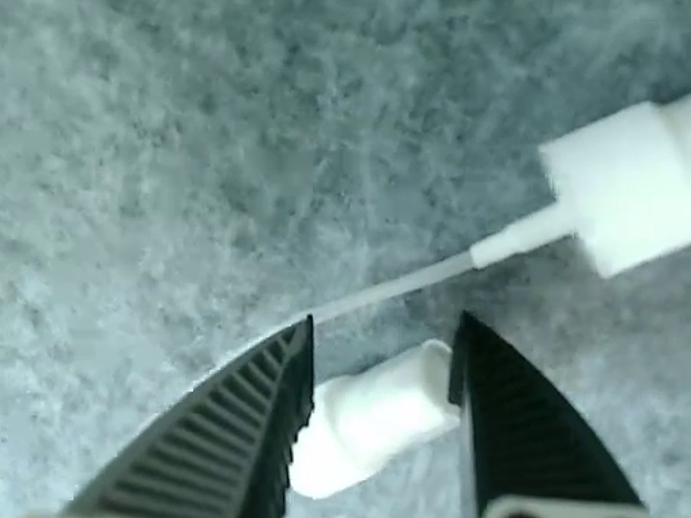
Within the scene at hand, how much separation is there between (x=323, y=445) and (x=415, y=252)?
50 millimetres

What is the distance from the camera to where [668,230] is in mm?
85

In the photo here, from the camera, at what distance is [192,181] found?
0.129 m

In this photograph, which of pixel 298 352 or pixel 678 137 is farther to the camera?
pixel 298 352

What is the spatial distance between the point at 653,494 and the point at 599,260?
7.5 centimetres

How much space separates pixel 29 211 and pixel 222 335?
0.053 meters

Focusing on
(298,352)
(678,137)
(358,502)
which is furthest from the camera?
(358,502)

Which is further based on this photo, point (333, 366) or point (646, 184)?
point (333, 366)

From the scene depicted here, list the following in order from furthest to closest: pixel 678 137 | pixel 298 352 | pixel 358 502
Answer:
pixel 358 502 > pixel 298 352 > pixel 678 137

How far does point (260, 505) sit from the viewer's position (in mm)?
88

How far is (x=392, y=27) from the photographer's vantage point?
4.01 inches

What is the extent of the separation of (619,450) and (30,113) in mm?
146

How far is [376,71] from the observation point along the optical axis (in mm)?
106

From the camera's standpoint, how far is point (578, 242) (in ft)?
0.365

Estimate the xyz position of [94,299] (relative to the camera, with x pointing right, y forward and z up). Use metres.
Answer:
(-0.062, 0.156, -0.010)

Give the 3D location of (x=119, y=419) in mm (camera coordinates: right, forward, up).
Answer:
(-63, 176, -45)

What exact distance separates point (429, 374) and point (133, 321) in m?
0.075

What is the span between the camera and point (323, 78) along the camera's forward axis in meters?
0.110

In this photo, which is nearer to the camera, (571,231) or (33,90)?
(571,231)

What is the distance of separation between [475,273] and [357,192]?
0.028 m

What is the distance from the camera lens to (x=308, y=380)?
12.1 centimetres

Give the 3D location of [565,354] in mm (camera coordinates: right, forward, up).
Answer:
(45, 123, -19)

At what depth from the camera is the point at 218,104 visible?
0.118 meters
